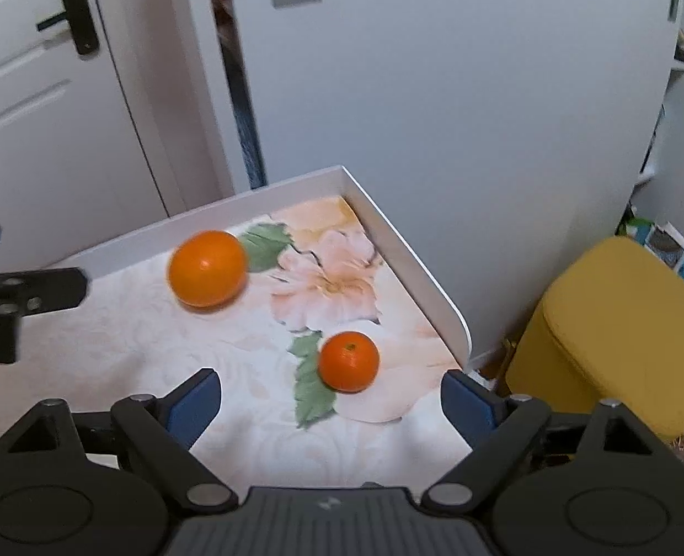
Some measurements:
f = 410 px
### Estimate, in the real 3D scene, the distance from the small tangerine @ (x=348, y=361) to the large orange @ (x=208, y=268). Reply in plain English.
I get 121 mm.

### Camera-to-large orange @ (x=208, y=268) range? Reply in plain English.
It's about 278 mm away.

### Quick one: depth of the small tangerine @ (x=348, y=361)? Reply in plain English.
Roughly 233 mm.

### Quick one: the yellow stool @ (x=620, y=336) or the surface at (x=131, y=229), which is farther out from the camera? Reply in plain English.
The more distant is the surface at (x=131, y=229).

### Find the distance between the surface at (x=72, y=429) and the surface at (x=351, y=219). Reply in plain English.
Straight line: 305 mm.

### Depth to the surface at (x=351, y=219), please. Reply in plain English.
Maybe 355 mm.

